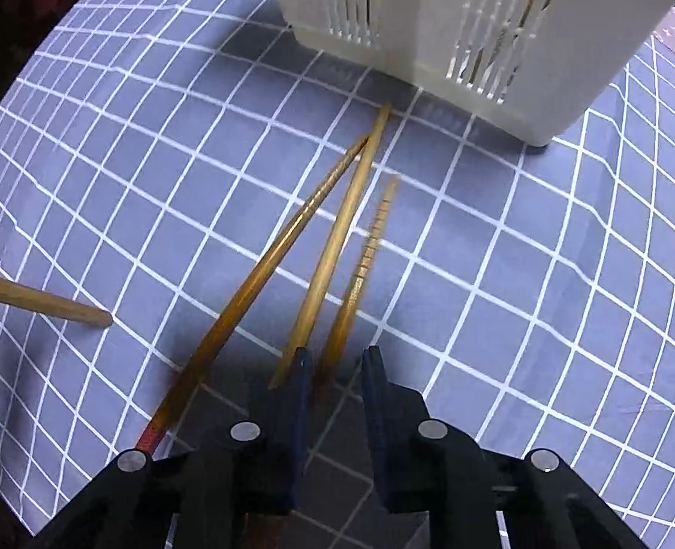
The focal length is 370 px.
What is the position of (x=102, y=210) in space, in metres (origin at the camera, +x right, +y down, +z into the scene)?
(-0.114, -0.031, 0.152)

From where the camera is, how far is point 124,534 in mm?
47

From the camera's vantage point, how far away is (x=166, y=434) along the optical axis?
132 mm

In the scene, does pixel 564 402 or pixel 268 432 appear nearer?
pixel 268 432

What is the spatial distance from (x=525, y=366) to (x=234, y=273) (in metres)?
0.12

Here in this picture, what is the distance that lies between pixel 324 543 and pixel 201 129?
187 millimetres

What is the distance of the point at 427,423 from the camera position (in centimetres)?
8.1

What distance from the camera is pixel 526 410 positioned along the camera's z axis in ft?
0.40

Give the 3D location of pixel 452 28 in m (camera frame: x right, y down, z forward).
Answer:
(0.039, -0.083, 0.101)

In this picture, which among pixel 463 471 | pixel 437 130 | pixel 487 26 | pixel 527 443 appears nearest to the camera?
pixel 463 471

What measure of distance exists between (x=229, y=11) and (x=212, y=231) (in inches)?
5.40

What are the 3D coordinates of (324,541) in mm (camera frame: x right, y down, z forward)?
(-5, 107, 121)

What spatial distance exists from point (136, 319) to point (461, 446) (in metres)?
0.14

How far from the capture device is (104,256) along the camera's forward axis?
5.82 inches

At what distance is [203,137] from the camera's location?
153 mm

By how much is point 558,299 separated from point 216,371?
0.14m

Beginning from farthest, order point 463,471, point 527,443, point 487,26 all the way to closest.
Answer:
point 527,443
point 487,26
point 463,471

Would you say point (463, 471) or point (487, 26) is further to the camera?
point (487, 26)

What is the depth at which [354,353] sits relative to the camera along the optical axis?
0.13 metres

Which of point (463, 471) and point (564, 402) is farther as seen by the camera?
point (564, 402)

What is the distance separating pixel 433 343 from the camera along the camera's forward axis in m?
0.13

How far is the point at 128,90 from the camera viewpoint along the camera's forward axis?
0.538 ft

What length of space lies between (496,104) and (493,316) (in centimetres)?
8.3
